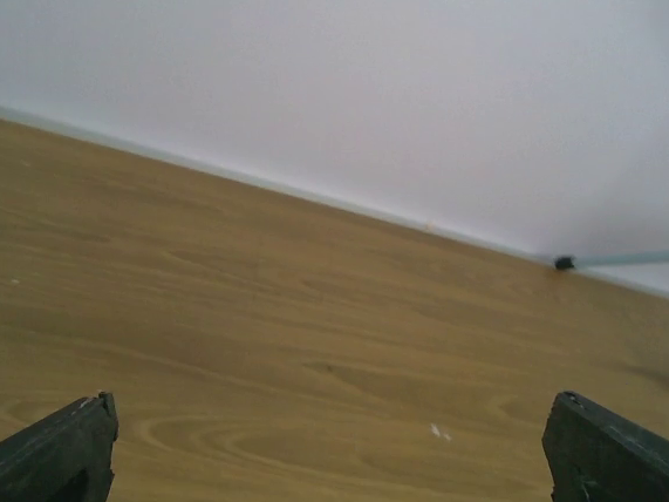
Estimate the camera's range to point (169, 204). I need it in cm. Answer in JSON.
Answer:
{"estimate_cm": 45.7}
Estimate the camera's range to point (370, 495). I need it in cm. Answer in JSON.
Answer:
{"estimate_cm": 33.0}
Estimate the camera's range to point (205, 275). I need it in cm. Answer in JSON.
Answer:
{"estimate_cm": 41.3}
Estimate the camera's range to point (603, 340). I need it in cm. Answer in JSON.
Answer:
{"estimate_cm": 55.1}
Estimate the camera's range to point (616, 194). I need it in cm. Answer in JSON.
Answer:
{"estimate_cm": 57.8}
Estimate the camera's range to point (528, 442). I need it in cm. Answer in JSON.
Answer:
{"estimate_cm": 41.2}
